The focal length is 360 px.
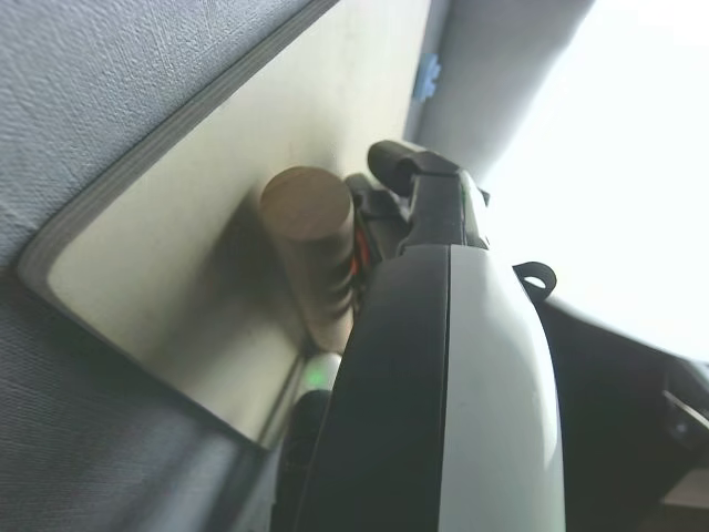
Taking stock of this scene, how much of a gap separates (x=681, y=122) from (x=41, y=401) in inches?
18.01

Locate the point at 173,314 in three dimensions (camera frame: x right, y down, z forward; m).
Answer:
(-0.059, 0.009, 0.104)

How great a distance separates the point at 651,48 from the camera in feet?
0.958

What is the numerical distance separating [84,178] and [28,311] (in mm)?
28

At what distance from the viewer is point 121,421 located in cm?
10.9

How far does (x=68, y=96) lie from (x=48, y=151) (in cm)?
1.0

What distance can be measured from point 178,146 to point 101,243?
0.027 meters

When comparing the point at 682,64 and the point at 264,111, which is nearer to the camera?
the point at 264,111

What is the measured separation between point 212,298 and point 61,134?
64 millimetres

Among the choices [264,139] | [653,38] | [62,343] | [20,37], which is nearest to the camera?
[20,37]

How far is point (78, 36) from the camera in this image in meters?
0.059

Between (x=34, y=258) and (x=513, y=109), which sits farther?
(x=513, y=109)

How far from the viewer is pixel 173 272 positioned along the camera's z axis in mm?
97

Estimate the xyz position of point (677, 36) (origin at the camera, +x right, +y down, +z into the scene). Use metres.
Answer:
(0.238, -0.198, 0.283)

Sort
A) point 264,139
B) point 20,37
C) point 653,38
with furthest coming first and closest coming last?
point 653,38, point 264,139, point 20,37

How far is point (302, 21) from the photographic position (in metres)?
0.111

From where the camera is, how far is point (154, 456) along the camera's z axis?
0.442ft

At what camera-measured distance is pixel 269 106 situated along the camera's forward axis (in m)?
0.109

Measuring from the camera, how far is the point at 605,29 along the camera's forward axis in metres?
0.291

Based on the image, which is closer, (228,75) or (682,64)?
(228,75)

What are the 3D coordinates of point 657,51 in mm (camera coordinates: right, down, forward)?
(228, -191, 292)

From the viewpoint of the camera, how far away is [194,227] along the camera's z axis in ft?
0.323
